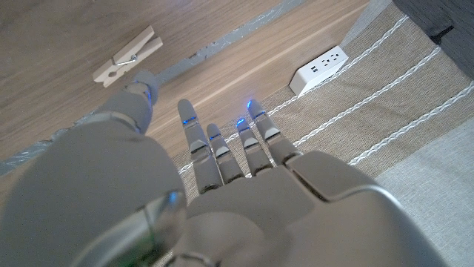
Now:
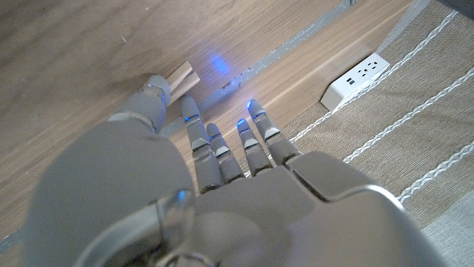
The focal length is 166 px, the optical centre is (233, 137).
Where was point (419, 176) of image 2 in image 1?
[357, 155]
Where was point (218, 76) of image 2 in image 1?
[184, 45]
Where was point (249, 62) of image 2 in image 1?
[214, 37]
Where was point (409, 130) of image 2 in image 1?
[356, 117]
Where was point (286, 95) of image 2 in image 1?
[253, 74]
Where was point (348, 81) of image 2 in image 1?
[312, 69]
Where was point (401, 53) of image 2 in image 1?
[361, 49]
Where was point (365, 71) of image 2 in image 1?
[327, 61]
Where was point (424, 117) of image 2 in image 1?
[369, 107]
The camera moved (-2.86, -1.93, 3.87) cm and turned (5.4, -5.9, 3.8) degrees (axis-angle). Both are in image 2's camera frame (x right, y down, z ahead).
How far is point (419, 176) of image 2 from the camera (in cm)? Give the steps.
Match in image 1: (357, 155)
Lens distortion: small
Corrected for the turn = (357, 155) rotated by (-5.4, 5.9, -3.8) degrees = (390, 164)
Shift in x = 390 - 419 = -29 px
Pixels from centre = 390 - 233 = 157 px
Depth = (focal length * move right - pixels from centre * move ahead) / shift = (166 * (-2.86) - 157 * 3.87) / (-29) = (-474.76 - 607.59) / (-29) = -1082.35 / (-29) = 37.3 cm
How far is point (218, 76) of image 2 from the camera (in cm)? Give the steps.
Match in image 1: (184, 45)
Lens distortion: small, but non-square pixels can throw off triangulation
Depth by eye ~ 18.1 cm
